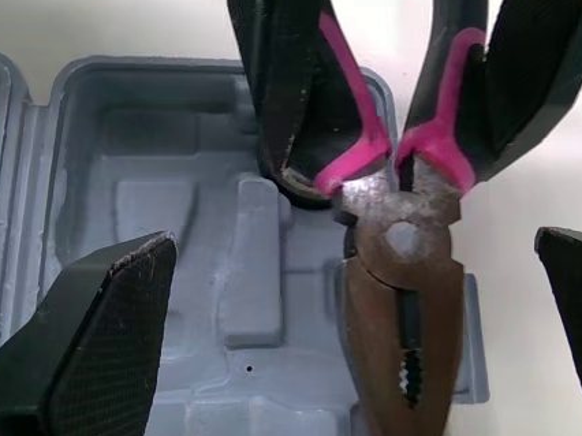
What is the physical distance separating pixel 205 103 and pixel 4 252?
83mm

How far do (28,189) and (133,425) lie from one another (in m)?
0.120

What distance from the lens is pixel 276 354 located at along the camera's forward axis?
0.582 ft

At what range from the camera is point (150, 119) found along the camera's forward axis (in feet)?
0.643

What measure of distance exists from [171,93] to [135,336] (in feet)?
0.433

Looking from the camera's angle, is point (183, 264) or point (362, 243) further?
point (183, 264)

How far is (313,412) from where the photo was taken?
173 millimetres

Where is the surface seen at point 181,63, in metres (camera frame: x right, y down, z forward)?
(-0.039, -0.055, 0.189)

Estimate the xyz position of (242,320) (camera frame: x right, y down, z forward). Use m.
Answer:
(-0.016, 0.033, 0.177)

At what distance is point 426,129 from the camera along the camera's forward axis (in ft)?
0.376

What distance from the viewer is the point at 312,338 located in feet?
0.592

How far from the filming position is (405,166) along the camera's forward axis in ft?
0.390

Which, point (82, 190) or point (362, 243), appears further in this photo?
point (82, 190)

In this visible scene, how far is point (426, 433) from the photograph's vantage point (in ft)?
0.337

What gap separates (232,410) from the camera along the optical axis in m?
0.170

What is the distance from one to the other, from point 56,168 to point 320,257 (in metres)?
0.094

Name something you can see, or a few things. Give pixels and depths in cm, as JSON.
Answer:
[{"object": "open tool case", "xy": [167, 219], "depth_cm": 18.6}]

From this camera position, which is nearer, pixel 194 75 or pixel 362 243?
pixel 362 243
